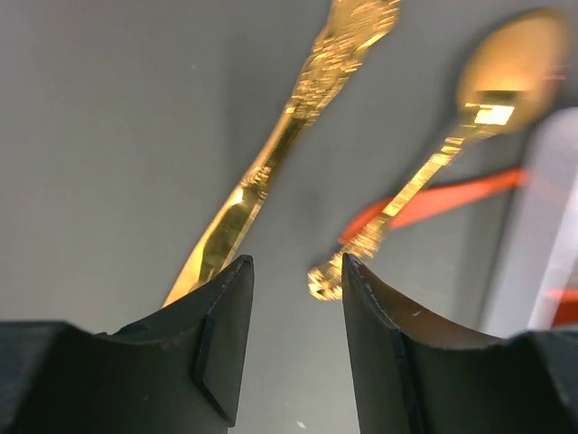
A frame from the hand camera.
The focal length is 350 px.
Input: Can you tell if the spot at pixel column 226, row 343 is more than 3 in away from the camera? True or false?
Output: true
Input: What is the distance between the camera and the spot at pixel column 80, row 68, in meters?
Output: 0.165 m
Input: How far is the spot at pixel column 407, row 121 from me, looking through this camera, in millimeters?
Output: 158 mm
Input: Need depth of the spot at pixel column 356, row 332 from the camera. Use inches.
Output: 4.4 in
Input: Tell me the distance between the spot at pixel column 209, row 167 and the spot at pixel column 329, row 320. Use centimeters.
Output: 10.6 cm
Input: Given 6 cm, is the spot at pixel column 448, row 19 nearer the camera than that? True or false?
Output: false
